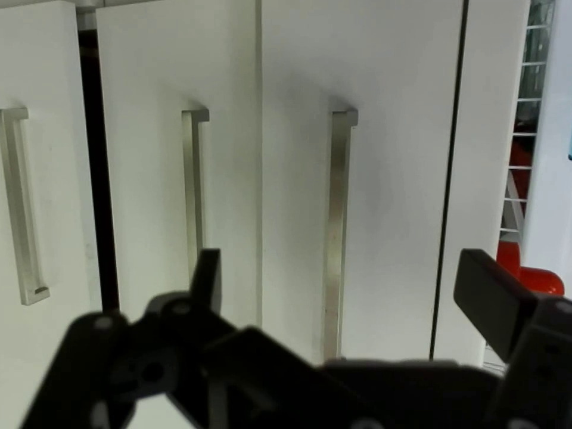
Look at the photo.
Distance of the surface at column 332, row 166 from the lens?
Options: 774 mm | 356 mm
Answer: 356 mm
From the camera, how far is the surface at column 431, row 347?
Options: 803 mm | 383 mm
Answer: 383 mm
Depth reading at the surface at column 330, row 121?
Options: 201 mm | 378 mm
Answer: 378 mm
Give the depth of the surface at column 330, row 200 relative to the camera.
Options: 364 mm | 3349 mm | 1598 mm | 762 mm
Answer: 364 mm
